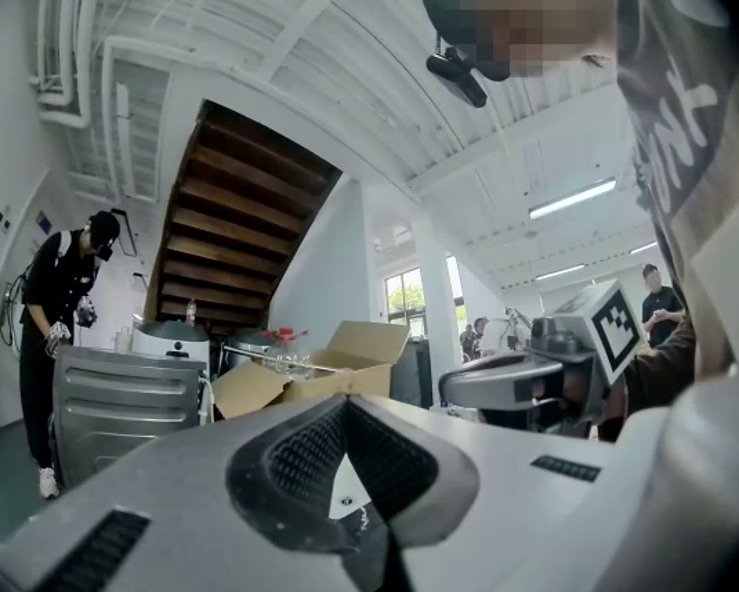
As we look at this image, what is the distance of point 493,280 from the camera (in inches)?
200.64

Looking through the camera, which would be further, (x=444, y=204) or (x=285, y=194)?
(x=444, y=204)

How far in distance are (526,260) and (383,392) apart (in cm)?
475.2

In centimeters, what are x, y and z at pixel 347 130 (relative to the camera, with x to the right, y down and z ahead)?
(-14.4, -131.1, 139.3)

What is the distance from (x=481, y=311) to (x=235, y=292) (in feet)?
18.970

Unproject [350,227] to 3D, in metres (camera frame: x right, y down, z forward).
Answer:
(-0.161, -0.596, 1.754)

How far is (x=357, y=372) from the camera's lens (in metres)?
0.893

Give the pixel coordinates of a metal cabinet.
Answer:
[129,404]

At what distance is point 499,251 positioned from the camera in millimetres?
3640

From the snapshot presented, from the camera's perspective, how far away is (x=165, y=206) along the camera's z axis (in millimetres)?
1526

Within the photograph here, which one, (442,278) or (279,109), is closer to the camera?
(279,109)

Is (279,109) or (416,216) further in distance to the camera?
(416,216)

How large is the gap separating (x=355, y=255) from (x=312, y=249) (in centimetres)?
65.0

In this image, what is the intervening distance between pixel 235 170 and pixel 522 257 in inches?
199.99

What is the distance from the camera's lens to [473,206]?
8.500 feet

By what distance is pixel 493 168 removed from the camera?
194.1 cm

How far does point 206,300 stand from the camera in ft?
6.228

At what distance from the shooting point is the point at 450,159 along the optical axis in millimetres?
1813
